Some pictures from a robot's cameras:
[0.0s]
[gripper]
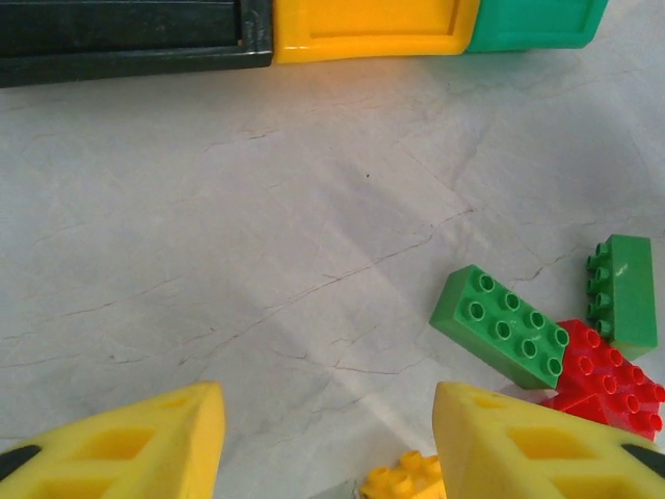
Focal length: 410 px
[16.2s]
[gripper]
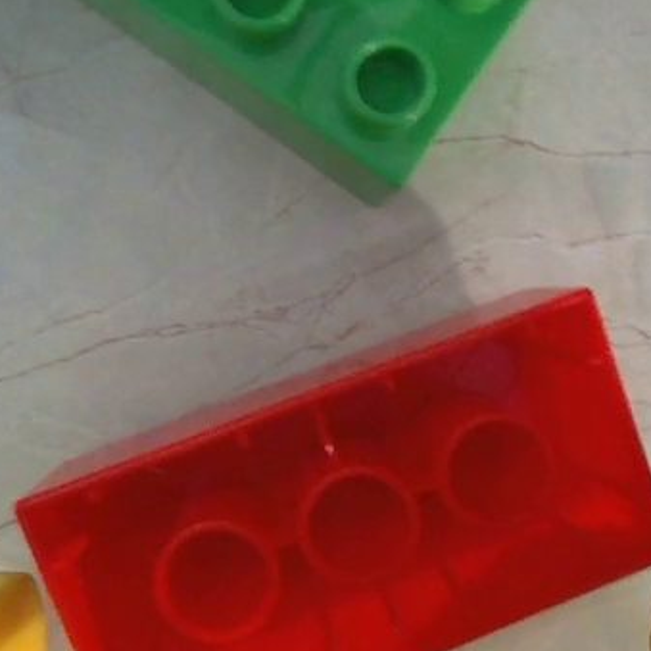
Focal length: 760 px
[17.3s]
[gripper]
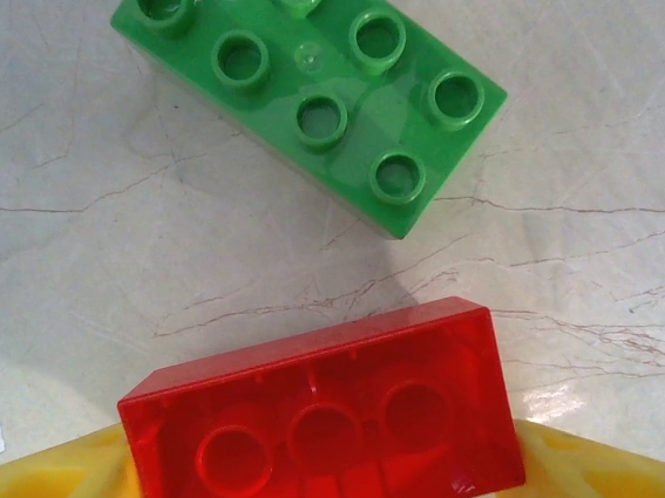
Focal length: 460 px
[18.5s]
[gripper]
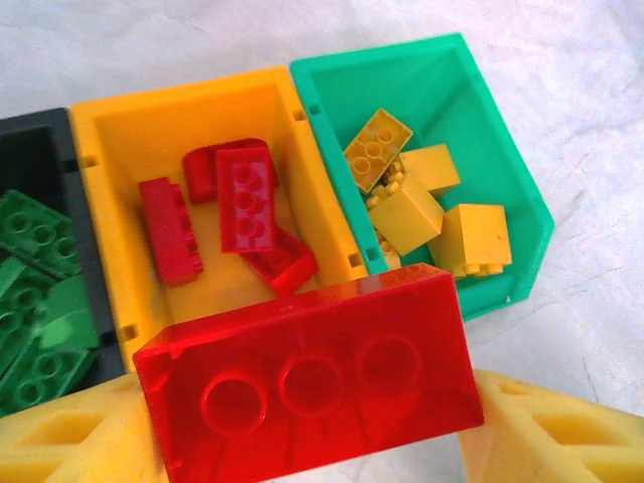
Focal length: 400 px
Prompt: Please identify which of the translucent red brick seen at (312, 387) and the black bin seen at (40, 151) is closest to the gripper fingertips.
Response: translucent red brick

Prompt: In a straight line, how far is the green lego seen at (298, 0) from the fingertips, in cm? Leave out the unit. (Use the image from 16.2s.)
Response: 7.0

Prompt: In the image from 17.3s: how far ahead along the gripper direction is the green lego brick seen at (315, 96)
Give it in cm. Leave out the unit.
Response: 1.2

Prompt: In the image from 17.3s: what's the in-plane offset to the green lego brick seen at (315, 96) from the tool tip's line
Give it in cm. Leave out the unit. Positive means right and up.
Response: [-0.3, 6.5]

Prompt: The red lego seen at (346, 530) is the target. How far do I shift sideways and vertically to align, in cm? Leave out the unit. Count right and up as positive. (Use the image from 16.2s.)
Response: [-0.1, 1.7]

